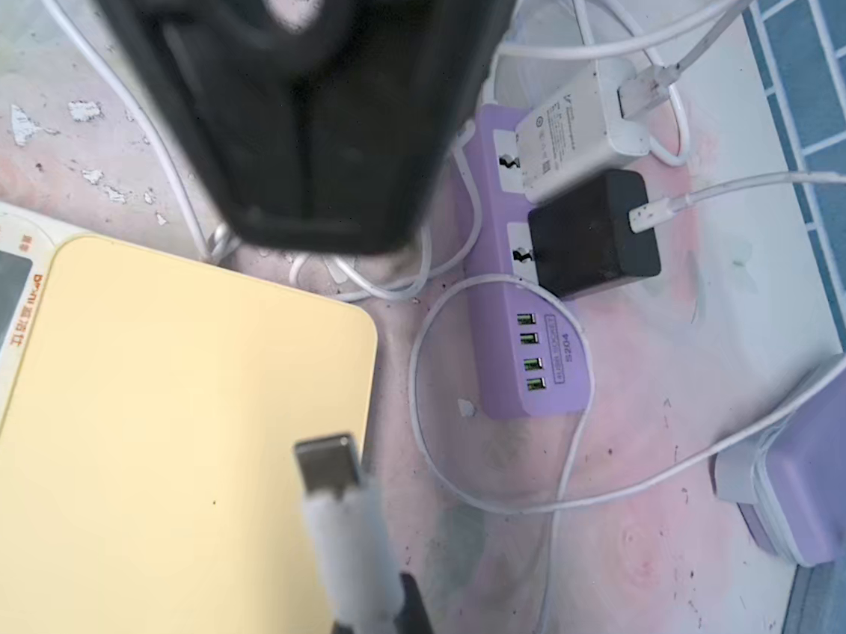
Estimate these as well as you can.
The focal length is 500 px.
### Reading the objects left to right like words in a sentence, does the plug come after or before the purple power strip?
Before.

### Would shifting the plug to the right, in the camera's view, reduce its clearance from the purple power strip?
Yes.

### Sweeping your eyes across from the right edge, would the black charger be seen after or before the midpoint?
Before.

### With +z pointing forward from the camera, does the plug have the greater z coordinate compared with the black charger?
No.

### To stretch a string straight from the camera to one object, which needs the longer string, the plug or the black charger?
The black charger.

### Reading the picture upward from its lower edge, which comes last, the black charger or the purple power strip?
The black charger.

